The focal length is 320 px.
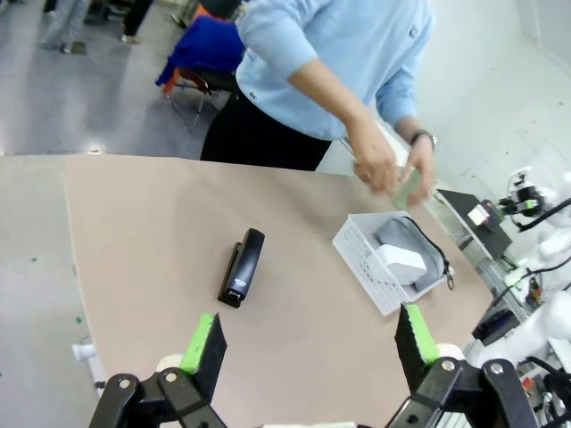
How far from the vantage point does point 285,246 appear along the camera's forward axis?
1.929 ft

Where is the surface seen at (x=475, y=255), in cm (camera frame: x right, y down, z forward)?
(146.6, 28.3, 218.4)

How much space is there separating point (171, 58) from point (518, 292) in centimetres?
291.9

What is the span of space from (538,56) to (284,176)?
327.1 cm

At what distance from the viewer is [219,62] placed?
2335 millimetres

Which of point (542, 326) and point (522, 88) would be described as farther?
point (522, 88)

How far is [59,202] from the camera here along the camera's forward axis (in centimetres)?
124.1

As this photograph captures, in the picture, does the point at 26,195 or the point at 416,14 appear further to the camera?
the point at 26,195

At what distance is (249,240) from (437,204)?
72.80 inches

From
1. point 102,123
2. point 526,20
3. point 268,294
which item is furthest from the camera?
point 526,20

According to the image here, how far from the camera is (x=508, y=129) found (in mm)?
2562

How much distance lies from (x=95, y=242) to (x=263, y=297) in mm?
256

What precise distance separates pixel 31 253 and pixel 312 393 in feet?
4.030

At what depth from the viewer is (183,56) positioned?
85.96 inches

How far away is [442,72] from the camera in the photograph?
239.4cm

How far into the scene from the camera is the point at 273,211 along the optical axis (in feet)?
2.120

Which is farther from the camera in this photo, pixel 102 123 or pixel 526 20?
pixel 526 20

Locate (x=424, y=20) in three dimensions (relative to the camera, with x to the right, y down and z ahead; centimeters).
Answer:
(37.7, -54.0, 70.5)

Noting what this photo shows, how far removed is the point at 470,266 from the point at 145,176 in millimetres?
1102

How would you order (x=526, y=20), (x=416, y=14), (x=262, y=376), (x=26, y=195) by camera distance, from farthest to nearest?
(x=526, y=20), (x=26, y=195), (x=416, y=14), (x=262, y=376)

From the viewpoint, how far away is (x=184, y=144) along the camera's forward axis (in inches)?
85.49

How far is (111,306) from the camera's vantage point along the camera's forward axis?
33.6cm

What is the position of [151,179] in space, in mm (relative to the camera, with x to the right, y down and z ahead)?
(-229, -67, 518)
